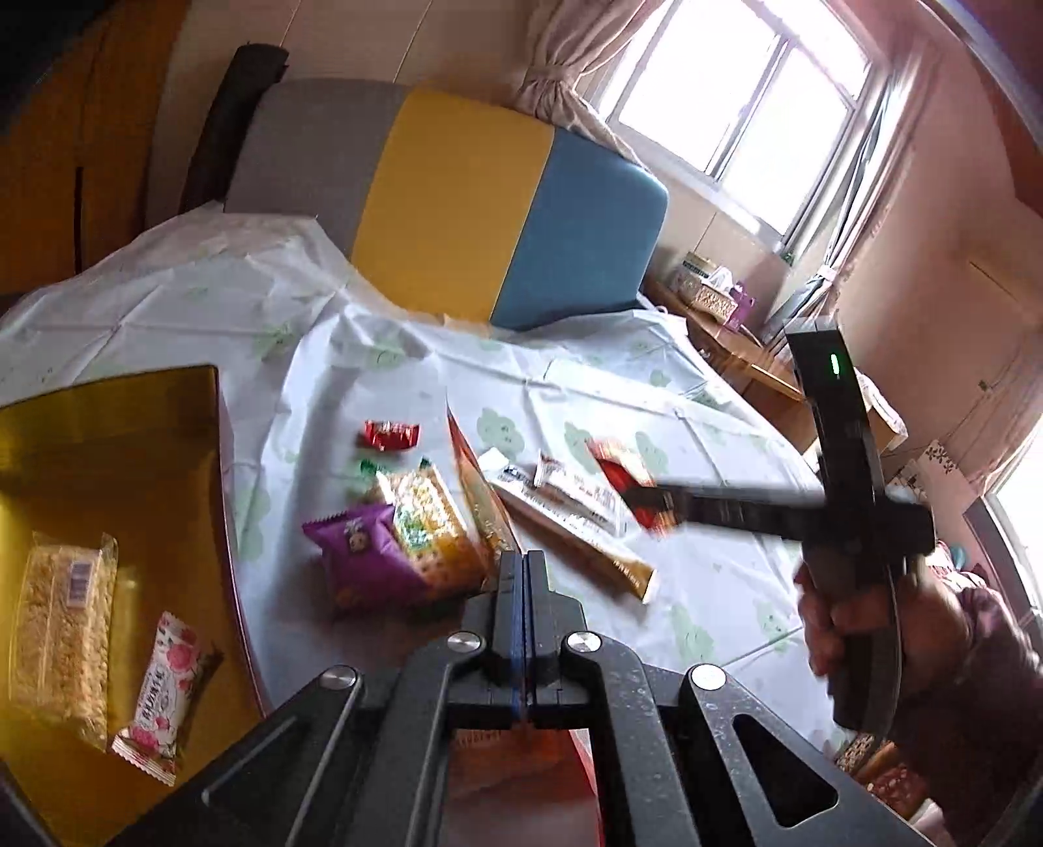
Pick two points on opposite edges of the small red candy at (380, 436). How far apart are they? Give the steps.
True size ≈ 4.5 cm
Endpoints: (359, 435), (419, 438)
Apparent size = √((419 − 359)² + (438 − 435)²) = 60 px
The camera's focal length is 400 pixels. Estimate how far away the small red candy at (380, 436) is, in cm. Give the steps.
Depth = focal length × true size ÷ apparent size = 400 × 4.5 ÷ 60 = 30.0 cm
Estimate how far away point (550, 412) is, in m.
0.418
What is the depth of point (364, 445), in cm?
28.1
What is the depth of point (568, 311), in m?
0.997
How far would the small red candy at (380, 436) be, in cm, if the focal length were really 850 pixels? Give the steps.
Depth = focal length × true size ÷ apparent size = 850 × 4.5 ÷ 60 = 63.8 cm
